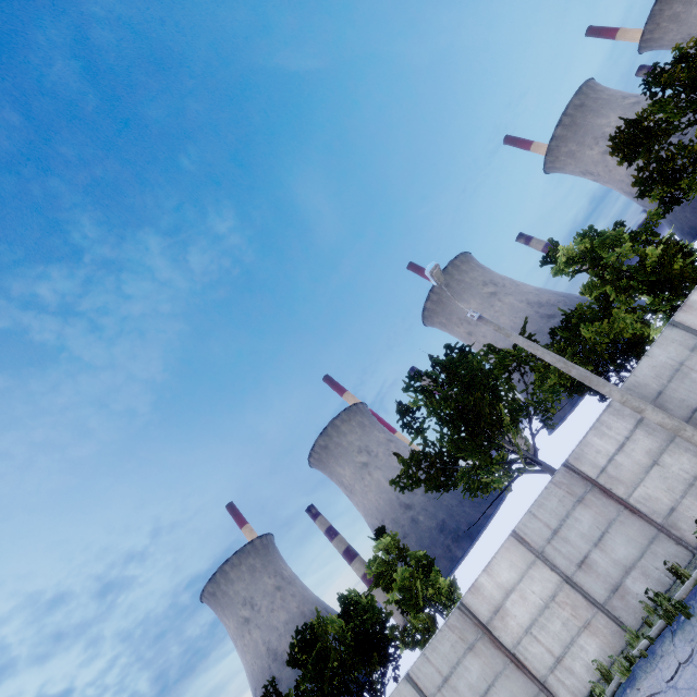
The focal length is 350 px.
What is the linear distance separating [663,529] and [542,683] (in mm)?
5726

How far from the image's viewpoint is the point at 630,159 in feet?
57.5

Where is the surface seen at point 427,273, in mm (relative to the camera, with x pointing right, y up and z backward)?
(2586, 2443, -11414)

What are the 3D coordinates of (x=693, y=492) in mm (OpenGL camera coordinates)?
(10030, -4199, -10141)

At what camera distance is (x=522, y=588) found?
1103 centimetres

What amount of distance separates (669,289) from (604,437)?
6517 millimetres

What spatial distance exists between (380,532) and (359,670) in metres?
5.53

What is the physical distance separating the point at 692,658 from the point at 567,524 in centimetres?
366

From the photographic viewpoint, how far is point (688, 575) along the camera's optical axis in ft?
29.9

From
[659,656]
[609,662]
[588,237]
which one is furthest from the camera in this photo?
[588,237]

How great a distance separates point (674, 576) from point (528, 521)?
147 inches

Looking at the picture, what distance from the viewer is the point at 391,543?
17.3 meters

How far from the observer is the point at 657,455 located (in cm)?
1067

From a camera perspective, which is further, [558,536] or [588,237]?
[588,237]

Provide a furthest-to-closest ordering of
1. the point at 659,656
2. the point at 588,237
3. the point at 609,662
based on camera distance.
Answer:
the point at 588,237 > the point at 609,662 > the point at 659,656

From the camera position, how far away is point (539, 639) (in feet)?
34.6

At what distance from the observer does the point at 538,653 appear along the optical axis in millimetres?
10453

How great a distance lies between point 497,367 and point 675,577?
8294 millimetres

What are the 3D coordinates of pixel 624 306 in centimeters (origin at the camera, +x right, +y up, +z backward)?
(1134, 172, -1432)

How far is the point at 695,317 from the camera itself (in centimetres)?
1129

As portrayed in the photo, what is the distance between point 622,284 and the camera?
14.4m

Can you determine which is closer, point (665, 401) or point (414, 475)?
point (665, 401)

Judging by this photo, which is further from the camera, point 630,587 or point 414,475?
point 414,475
